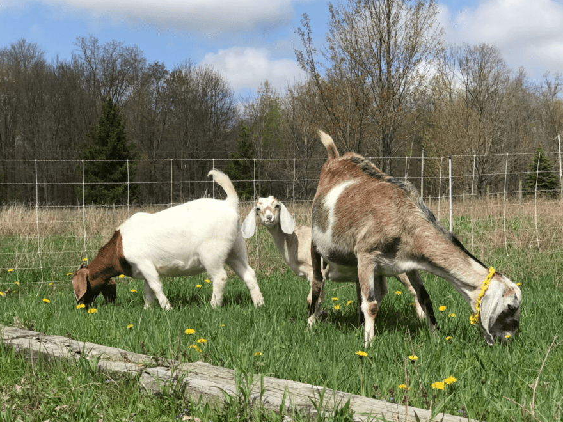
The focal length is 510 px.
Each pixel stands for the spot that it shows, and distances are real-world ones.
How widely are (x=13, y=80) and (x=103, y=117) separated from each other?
14.9 meters

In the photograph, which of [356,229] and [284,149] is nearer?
[356,229]

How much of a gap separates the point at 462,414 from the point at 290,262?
4547 mm

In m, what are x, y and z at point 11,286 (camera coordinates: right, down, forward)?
(-3.94, 1.11, 7.55)

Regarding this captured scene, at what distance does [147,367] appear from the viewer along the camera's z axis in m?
3.07

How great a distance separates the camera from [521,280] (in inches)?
270

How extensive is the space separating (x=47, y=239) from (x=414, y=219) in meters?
9.64

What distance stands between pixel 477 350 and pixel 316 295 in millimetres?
1672

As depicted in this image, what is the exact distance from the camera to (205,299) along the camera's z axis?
6157mm

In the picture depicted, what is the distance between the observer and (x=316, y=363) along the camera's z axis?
314cm

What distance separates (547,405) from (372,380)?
91cm

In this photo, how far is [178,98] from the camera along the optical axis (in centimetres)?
4061

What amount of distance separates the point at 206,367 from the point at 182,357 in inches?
18.6

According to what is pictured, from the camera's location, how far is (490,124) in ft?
88.8

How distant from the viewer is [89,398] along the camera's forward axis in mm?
2827

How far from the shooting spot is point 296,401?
243cm

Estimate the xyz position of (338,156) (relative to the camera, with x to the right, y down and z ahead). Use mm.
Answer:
(591, -557, 5264)

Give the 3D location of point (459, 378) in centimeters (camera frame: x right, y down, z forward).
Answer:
(104, 99, 296)

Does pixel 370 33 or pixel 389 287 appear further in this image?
pixel 370 33

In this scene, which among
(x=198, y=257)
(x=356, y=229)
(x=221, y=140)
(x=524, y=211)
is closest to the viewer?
(x=356, y=229)

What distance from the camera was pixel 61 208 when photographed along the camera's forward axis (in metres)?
31.6

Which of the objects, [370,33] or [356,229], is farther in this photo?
[370,33]

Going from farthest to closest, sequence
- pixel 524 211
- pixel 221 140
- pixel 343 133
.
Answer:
pixel 221 140 > pixel 343 133 > pixel 524 211
